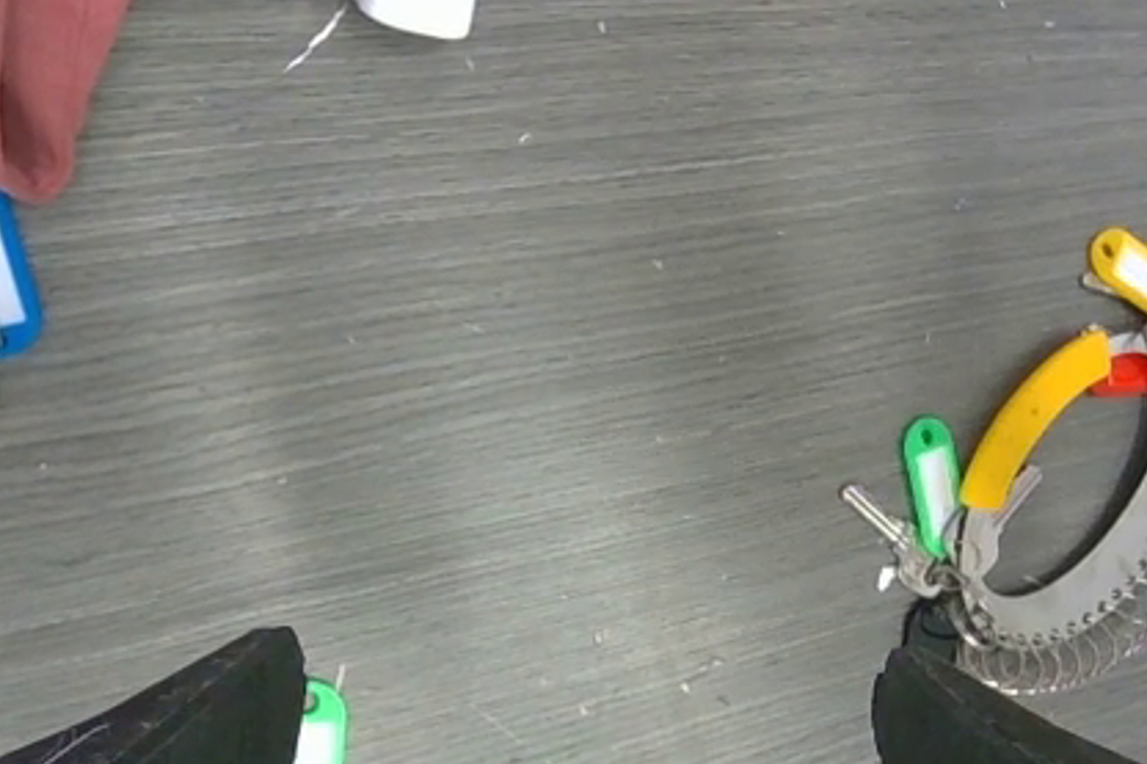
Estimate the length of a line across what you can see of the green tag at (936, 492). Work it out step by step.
Physical size: about 5.0 cm
Opposite edges: (923, 417), (948, 558)
Apparent size = sqrt((948 - 923)^2 + (558 - 417)^2) = 143 px
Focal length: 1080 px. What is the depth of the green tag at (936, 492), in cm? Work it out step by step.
Distance from the camera = focal length * physical size / apparent size = 1080 * 5.0 / 143 = 37.8 cm
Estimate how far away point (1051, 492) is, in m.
0.390
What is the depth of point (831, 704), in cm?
36.0
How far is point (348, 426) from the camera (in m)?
0.295
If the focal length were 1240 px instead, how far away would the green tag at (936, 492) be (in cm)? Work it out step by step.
Distance from the camera = focal length * physical size / apparent size = 1240 * 5.0 / 143 = 43.4 cm
